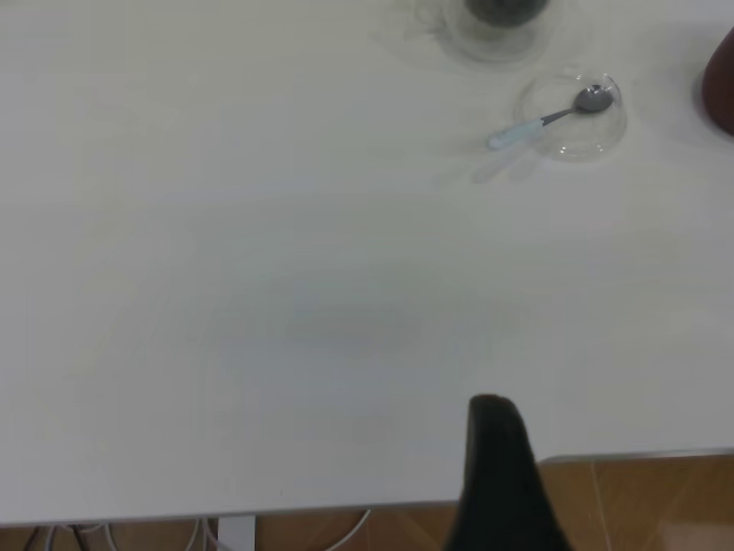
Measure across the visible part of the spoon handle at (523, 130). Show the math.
Physical size: about 7.9 cm
Edge pixels: (487, 145), (574, 111)
Apparent size = sqrt((574 - 487)^2 + (145 - 111)^2) = 93 px
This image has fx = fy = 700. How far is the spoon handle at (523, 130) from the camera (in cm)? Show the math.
Distance = focal length * physical size / apparent size = 700 * 7.9 / 93 = 59.5 cm
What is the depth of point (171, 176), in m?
0.548
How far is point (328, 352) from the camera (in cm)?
48.9
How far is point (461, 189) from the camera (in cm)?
54.7
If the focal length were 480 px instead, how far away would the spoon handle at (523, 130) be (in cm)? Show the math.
Distance = focal length * physical size / apparent size = 480 * 7.9 / 93 = 40.8 cm
